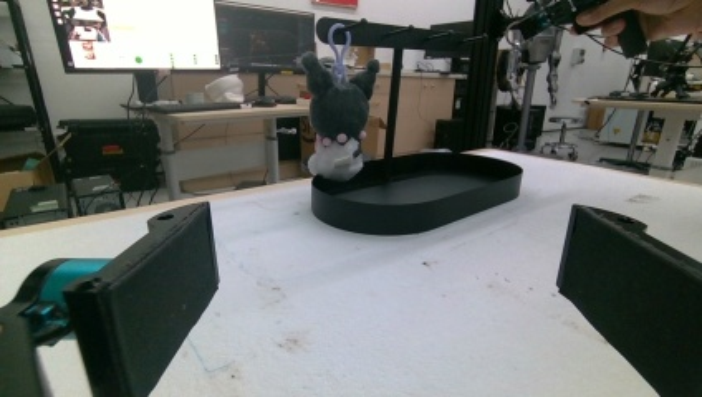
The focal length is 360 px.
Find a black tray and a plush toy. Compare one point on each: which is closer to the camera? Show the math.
Black tray: at (442, 186), depth: about 48.3 cm
Plush toy: at (340, 95), depth: about 35.9 cm
Depths: 35.9 < 48.3
Answer: plush toy
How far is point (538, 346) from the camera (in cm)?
19.5
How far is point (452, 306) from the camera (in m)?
0.228
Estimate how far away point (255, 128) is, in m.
2.302
